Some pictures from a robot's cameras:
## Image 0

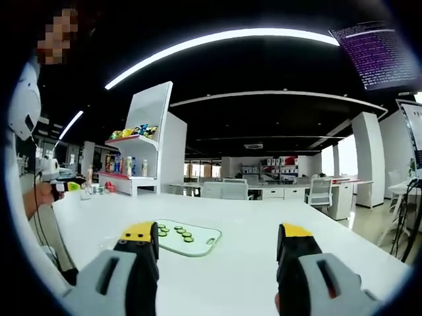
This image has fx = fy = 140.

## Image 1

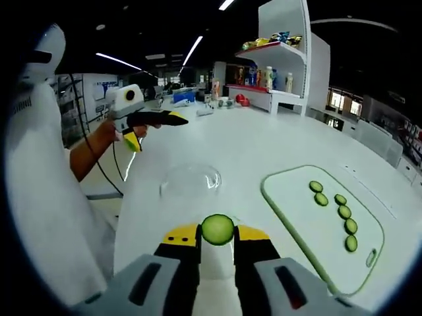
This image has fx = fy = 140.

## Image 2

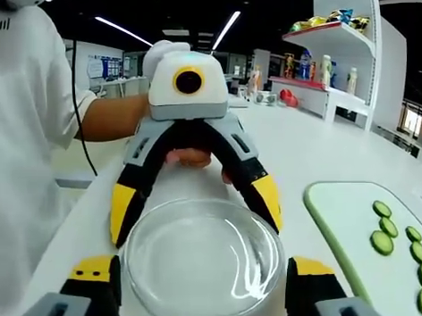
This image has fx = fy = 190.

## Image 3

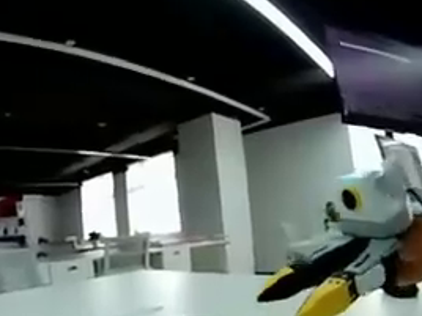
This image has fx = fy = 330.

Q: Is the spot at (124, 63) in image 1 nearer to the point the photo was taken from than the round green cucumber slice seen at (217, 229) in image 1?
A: no
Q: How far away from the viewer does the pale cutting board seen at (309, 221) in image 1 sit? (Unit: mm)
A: About 167 millimetres.
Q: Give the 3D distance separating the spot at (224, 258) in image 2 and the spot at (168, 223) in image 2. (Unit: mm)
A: It's about 56 millimetres.
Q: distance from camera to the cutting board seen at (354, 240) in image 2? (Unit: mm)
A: Looks like 127 millimetres.
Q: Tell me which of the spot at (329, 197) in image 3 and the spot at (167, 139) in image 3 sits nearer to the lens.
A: the spot at (329, 197) in image 3
